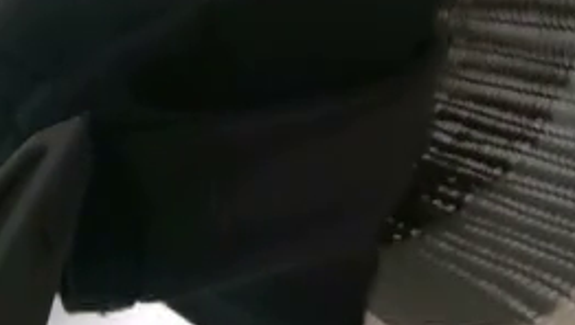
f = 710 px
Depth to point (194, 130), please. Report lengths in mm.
approximately 177 mm
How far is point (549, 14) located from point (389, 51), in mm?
approximately 524 mm
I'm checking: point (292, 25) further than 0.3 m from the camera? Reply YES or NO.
NO
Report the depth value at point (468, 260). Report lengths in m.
approximately 0.554 m
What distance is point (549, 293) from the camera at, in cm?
approximately 49.0 cm
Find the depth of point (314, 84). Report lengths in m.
approximately 0.184 m
